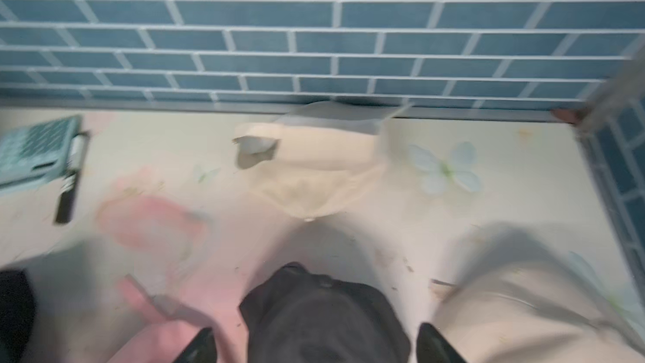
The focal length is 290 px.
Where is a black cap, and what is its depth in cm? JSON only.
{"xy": [328, 340], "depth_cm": 28.7}
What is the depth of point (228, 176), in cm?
46.0
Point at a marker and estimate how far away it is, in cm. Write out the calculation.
Location: (80, 141)
Opposite edges: (62, 224), (81, 133)
Span in pixels = √((81 - 62)² + (224 - 133)²) = 93 px
Real span ≈ 13.8 cm
Depth = focal length · real span / span in pixels = 290 · 13.8 / 93 = 43.0 cm
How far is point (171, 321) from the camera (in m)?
0.333
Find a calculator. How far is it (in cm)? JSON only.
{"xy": [27, 161], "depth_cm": 45.1}
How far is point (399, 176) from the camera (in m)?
0.452
